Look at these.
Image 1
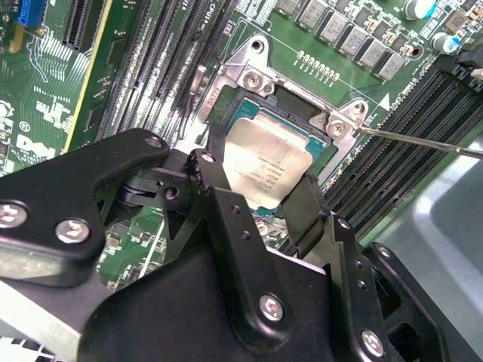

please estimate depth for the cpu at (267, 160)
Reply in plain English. Measured from the camera, the cpu at (267, 160) is 5.7 inches away.
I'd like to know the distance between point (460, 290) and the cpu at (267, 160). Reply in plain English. A straight line from point (460, 290) to the cpu at (267, 160) would be 4.1 inches long.
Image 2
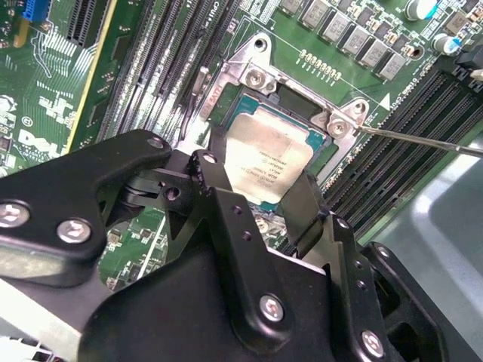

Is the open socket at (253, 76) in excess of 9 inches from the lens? no
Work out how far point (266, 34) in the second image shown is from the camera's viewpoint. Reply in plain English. Point (266, 34) in the second image shown lies at roughly 5.1 inches from the camera.
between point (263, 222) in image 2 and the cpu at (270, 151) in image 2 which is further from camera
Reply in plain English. When point (263, 222) in image 2 and the cpu at (270, 151) in image 2 are compared by camera distance, the farther is point (263, 222) in image 2.
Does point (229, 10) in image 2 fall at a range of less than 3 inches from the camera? no
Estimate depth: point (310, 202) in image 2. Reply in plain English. Point (310, 202) in image 2 is at a depth of 5.2 inches.
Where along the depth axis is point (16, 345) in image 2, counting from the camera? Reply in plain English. The distance between the lens and point (16, 345) in image 2 is 8.4 inches.
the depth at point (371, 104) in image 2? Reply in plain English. Point (371, 104) in image 2 has a depth from the camera of 5.7 inches.
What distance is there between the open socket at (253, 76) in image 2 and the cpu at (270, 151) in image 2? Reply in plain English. The distance from the open socket at (253, 76) in image 2 to the cpu at (270, 151) in image 2 is 1.4 inches.
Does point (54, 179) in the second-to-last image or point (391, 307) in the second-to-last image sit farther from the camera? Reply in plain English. Of point (54, 179) in the second-to-last image and point (391, 307) in the second-to-last image, the more distant from the viewpoint is point (391, 307) in the second-to-last image.
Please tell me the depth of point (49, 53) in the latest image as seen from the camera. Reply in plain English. Looking through the camera, point (49, 53) in the latest image is about 5.2 inches away.
